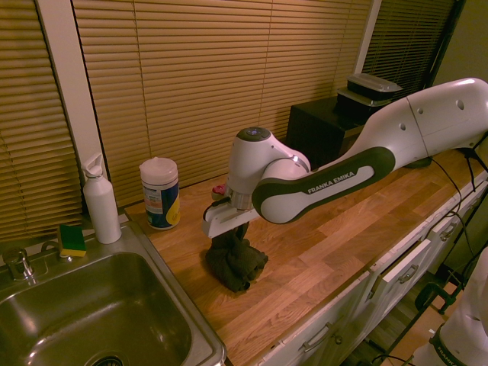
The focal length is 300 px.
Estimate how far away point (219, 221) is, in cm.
69.7
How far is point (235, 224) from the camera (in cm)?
74.7
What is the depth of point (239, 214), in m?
0.732
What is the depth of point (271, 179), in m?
0.566
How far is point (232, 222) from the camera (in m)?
0.732
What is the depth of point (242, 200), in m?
0.679
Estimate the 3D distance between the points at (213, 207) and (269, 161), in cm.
16.4
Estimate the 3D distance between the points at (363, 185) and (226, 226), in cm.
33.7
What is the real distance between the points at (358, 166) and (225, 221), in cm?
33.7
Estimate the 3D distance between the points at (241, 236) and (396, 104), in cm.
48.7
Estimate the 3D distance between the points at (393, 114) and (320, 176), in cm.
15.5
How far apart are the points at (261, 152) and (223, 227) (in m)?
0.217
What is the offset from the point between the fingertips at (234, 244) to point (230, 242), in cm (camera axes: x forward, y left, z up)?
-1.9, 1.0, 0.8
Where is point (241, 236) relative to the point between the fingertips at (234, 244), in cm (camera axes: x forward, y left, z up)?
-2.3, -1.9, 2.5
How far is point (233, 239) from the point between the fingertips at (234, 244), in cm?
4.6
